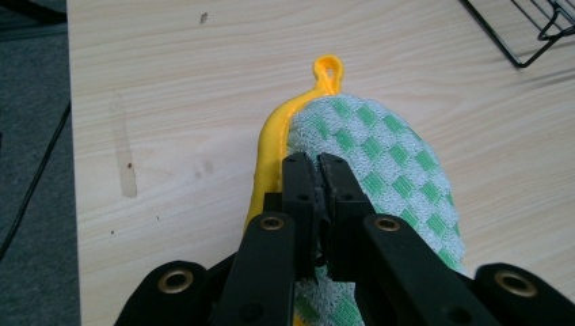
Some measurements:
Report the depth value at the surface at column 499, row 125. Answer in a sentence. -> The camera's distance to the surface at column 499, row 125 comes out to 24.2 cm.
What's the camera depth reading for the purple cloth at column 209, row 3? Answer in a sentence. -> I can't tell, because I don't see any purple cloth.
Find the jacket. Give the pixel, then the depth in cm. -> I don't see the jacket anywhere in the frame.
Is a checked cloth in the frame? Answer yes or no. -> Yes.
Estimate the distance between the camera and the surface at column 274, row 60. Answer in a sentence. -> The scene depth at the surface at column 274, row 60 is 25.1 cm.
